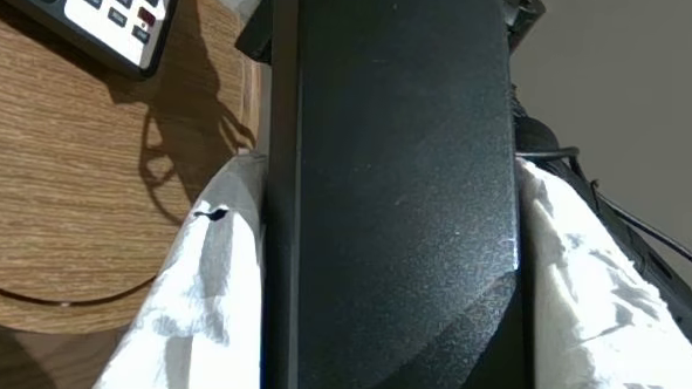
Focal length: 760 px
What is the distance between the camera and point (x=628, y=90)? Use a full sentence.
The camera is separated from point (x=628, y=90) by 902 mm.
What is the distance between the camera and point (x=42, y=11)? Use a full sentence.
The camera is separated from point (x=42, y=11) by 424 mm.
What is the distance between the camera and point (x=116, y=21)? Use a full sentence.
The camera is separated from point (x=116, y=21) by 469 mm.
What is the distance between the camera and point (x=115, y=267)? Use a full sentence.
The camera is separated from point (x=115, y=267) by 523 mm.
What is the distance between the camera and point (x=607, y=117)? Use a full sentence.
The camera is separated from point (x=607, y=117) by 907 mm.
What is the distance between the camera and point (x=685, y=5)? Use a full sentence.
The camera is separated from point (x=685, y=5) by 894 mm.
How far back from the lens is point (x=672, y=120)? Use a full sentence.
The depth of point (x=672, y=120) is 867 mm.
